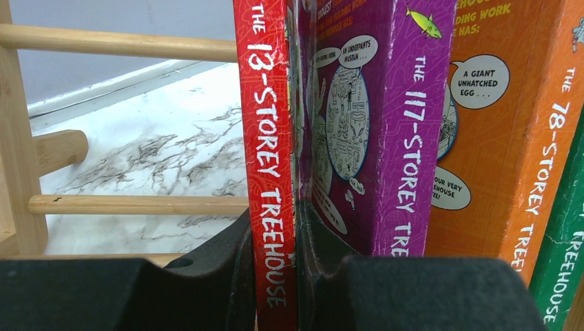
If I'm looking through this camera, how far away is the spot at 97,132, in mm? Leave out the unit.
305
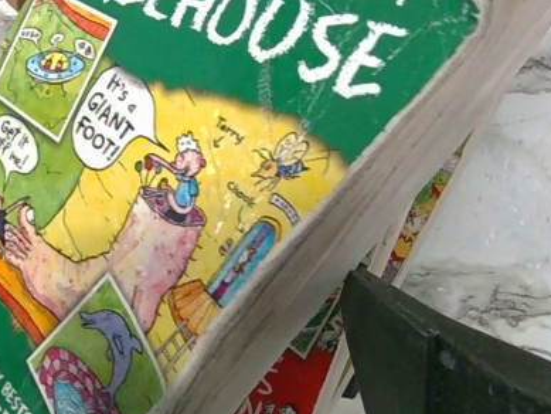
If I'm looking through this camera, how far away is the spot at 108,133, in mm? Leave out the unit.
157
